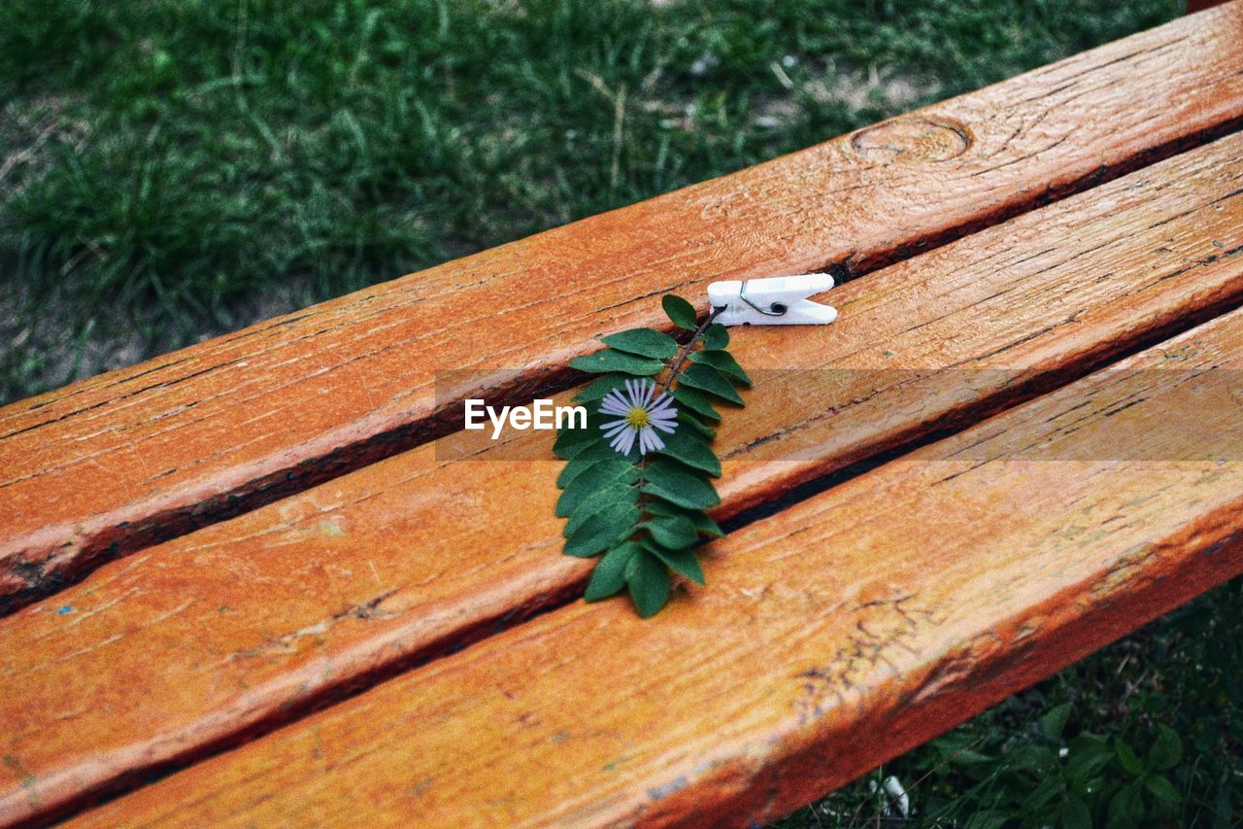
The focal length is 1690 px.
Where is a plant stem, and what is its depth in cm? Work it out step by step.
Location: (668, 385)
Endpoints: (640, 519), (715, 307)
Size in pixels = sqrt((715 - 640)**2 + (519 - 307)**2) = 225 px
True size ~ 11.0 cm
Depth = focal length * true size / size in pixels = 1690 * 11.0 / 225 = 82.6 cm
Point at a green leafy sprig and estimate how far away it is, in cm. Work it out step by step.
Location: (651, 482)
Endpoints: (618, 592), (685, 300)
Size in pixels = sqrt((685 - 618)**2 + (592 - 300)**2) = 300 px
True size ~ 13.7 cm
Depth = focal length * true size / size in pixels = 1690 * 13.7 / 300 = 77.2 cm
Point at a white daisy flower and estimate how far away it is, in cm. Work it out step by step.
Location: (638, 416)
Endpoints: (604, 435), (671, 397)
Size in pixels = sqrt((671 - 604)**2 + (435 - 397)**2) = 77 px
True size ~ 3.6 cm
Depth = focal length * true size / size in pixels = 1690 * 3.6 / 77 = 79.0 cm
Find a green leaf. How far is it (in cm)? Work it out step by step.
Location: (617, 363)
Endpoints: (569, 362), (664, 366)
Size in pixels = sqrt((664 - 569)**2 + (366 - 362)**2) = 95 px
True size ~ 4.6 cm
Depth = focal length * true size / size in pixels = 1690 * 4.6 / 95 = 81.8 cm
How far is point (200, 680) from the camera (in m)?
0.71
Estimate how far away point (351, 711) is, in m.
0.70
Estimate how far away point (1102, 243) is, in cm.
88.0
